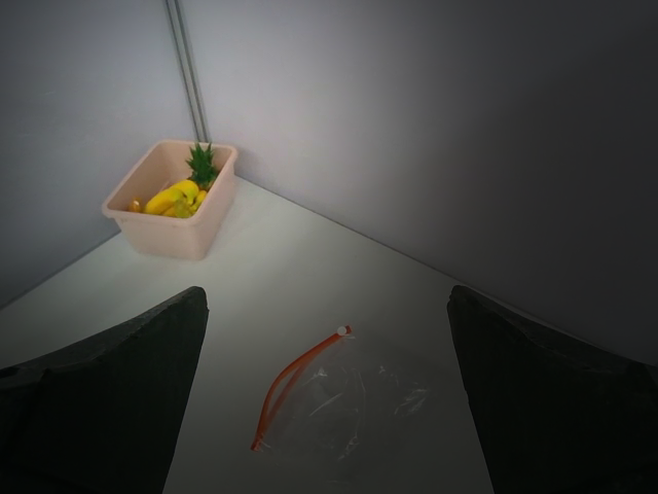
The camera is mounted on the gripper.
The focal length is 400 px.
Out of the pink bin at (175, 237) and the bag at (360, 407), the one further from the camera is the pink bin.
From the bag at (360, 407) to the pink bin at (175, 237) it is 20.0 inches.
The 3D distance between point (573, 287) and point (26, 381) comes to 34.1 inches.
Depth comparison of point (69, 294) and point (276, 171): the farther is point (276, 171).
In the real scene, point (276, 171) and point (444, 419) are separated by 27.9 inches, point to point.
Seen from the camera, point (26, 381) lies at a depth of 2.5 inches.
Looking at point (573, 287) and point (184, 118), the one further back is point (184, 118).
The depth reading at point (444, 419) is 26.8 inches.
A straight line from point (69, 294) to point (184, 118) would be 20.8 inches long.
